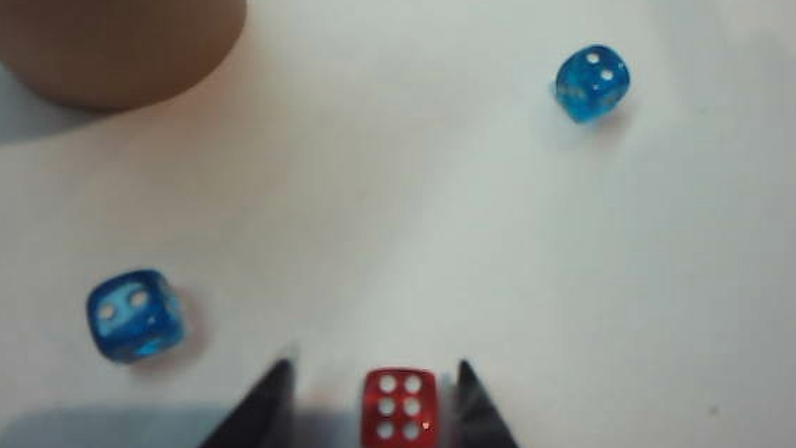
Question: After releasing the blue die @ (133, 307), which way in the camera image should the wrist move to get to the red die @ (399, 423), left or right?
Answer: Right

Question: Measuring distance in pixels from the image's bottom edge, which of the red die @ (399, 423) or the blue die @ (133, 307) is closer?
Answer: The red die

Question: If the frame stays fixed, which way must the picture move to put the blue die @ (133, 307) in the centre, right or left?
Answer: Right

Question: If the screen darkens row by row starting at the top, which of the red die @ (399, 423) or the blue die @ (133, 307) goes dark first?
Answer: The blue die

